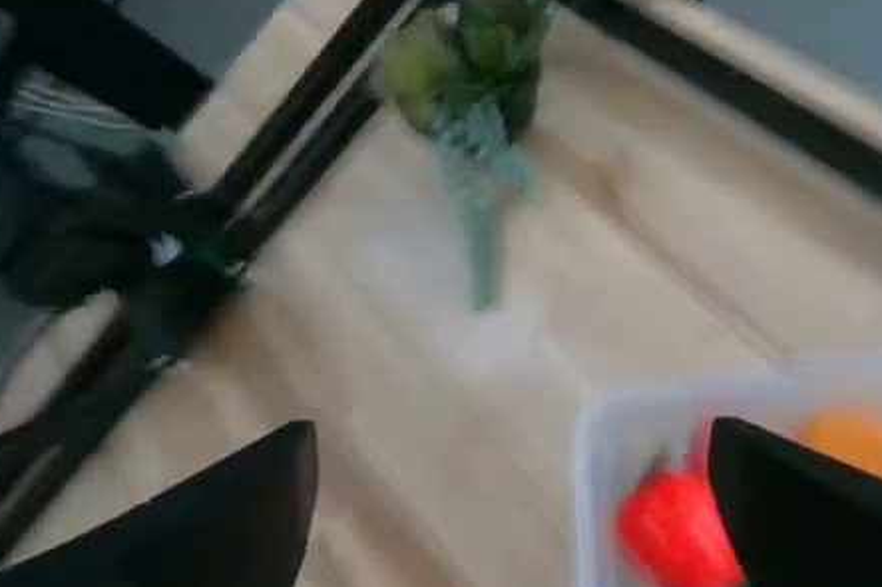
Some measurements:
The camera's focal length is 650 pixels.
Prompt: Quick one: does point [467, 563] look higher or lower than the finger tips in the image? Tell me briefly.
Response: Point [467, 563] is lower in the image.

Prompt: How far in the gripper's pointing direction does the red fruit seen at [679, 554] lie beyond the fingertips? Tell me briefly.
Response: Approximately 137 millimeters.

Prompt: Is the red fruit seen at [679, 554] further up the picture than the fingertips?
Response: No.

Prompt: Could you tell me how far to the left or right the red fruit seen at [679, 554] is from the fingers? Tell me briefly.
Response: My estimate is 86 millimeters right.

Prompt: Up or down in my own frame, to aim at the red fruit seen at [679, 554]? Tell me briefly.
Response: Nudge it down.

